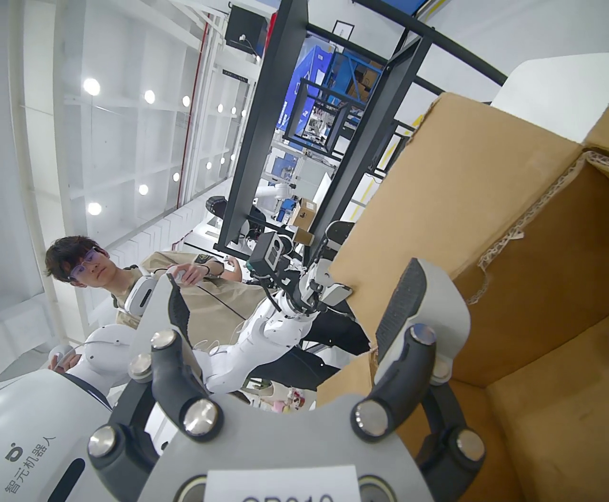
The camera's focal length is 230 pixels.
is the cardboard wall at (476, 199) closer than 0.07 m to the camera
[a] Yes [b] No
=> [b]
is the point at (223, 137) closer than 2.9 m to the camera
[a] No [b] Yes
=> [a]
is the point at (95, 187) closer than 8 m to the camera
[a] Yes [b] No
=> [a]
